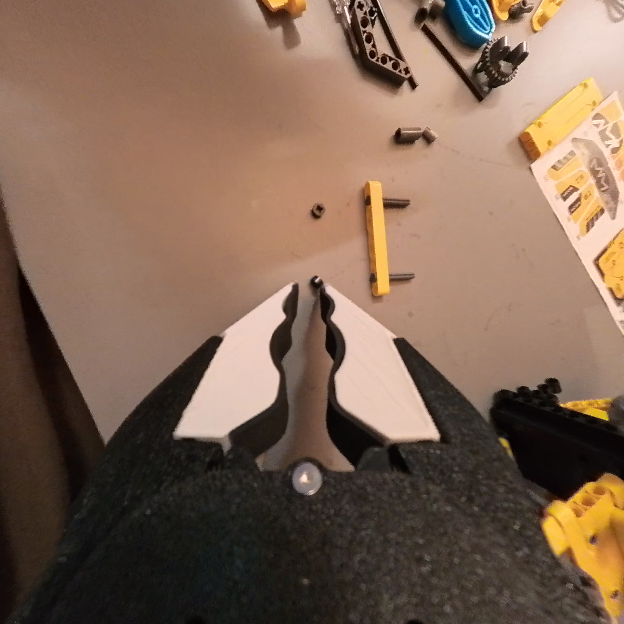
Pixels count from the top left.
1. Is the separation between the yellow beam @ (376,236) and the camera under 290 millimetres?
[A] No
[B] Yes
B
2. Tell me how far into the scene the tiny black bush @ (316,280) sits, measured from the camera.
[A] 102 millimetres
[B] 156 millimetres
B
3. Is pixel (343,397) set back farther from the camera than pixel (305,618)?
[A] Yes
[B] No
A
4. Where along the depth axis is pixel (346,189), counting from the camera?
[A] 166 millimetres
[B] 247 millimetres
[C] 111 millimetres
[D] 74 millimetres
A
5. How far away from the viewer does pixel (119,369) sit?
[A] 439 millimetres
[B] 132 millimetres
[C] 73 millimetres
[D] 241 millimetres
B
